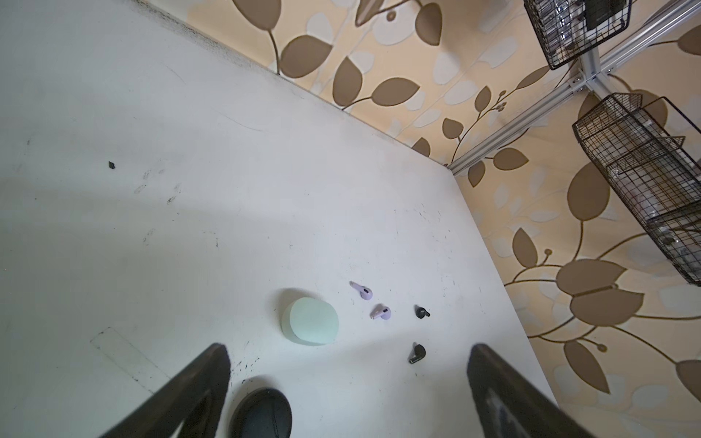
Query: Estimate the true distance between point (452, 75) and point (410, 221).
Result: 34.2 centimeters
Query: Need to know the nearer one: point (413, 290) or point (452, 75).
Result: Point (413, 290)
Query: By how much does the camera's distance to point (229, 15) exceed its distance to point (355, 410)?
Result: 11.9 centimeters
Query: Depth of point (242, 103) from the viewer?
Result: 35.5 centimeters
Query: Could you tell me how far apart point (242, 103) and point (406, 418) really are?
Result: 44.9 centimeters
